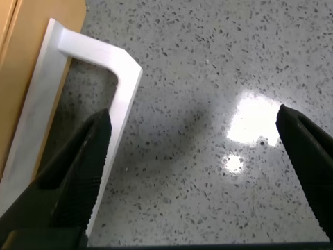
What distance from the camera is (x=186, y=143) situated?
0.191 metres

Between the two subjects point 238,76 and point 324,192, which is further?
point 238,76

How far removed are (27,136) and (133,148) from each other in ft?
0.252

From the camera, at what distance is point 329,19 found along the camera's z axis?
18.6 cm

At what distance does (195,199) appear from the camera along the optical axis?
19.5cm

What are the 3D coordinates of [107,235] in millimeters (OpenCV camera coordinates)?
(-50, 95, 195)

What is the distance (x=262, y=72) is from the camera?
0.188 m

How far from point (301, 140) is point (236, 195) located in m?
0.105

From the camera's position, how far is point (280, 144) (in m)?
0.193

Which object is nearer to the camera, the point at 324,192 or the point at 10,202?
the point at 324,192

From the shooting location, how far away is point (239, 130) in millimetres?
191

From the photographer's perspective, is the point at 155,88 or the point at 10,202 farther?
the point at 155,88

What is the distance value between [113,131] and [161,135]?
0.168 feet

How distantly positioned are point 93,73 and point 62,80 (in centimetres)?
2.6

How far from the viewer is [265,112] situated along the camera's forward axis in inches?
7.51

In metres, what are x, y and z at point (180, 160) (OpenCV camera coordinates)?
(0.012, 0.031, 0.192)

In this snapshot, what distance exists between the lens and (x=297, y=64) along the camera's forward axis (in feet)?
0.616

